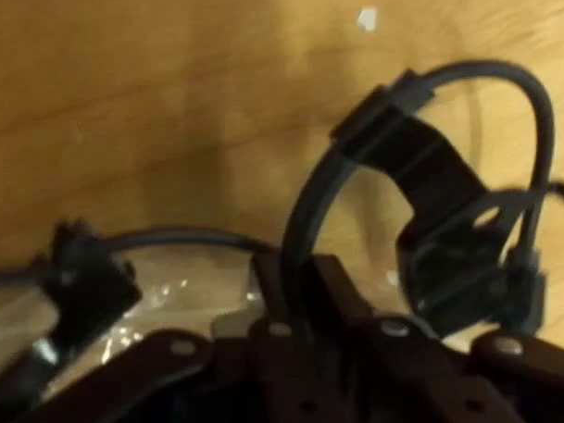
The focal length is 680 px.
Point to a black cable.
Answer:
[313, 193]

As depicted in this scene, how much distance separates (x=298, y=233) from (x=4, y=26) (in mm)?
87

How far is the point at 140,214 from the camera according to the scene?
0.617ft

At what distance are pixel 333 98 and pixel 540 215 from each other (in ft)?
0.305

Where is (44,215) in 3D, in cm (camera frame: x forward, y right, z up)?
(17.7, -6.4, -0.1)

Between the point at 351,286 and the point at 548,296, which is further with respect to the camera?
the point at 548,296

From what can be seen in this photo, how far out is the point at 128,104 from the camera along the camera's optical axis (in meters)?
0.177

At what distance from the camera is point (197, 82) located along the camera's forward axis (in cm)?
18.4

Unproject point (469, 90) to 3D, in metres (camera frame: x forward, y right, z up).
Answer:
(0.221, 0.056, 0.037)

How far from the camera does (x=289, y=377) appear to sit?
0.105m

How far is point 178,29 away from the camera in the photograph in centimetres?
17.7

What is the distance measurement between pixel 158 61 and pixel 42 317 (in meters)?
0.079

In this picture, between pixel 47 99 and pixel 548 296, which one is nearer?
pixel 47 99

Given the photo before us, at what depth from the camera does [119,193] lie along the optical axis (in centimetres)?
18.4

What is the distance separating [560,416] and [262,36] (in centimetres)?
11.8

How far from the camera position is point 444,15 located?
0.682 feet

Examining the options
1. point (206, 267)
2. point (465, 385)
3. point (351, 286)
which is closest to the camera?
point (465, 385)

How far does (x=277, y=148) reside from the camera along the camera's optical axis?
0.200m
